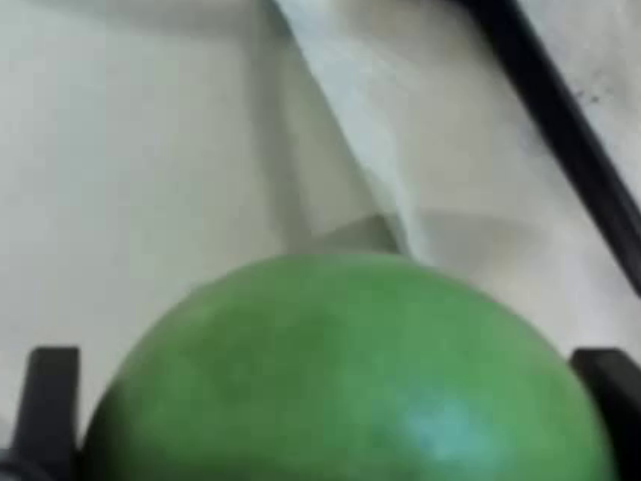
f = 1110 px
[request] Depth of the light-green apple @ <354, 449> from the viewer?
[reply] About 12.7cm.
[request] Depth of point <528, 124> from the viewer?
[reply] About 19.6cm.
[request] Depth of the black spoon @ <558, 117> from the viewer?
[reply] About 19.0cm.
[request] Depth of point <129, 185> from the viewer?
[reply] About 19.7cm.
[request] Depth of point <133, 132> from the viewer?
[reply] About 19.4cm.
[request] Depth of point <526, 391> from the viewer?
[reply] About 13.8cm.
